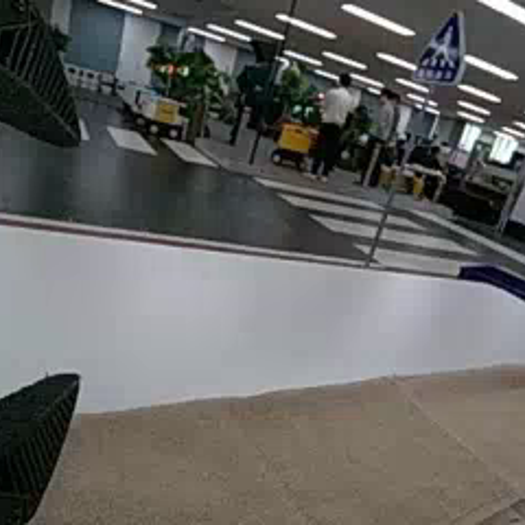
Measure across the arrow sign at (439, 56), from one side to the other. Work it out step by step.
Physical span ≈ 39.1 cm
Opposite edges: (439, 29), (439, 84)
Span in the image = 84 − 29 = 55 px
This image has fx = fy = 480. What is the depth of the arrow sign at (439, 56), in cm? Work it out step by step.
Depth = focal length × physical span ÷ span in the image = 480 × 39.1 ÷ 55 = 341.2 cm
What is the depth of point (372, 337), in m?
0.619
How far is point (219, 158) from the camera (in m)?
6.879
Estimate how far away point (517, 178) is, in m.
6.828
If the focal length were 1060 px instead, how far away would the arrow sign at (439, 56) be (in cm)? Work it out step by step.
Depth = focal length × physical span ÷ span in the image = 1060 × 39.1 ÷ 55 = 753.6 cm
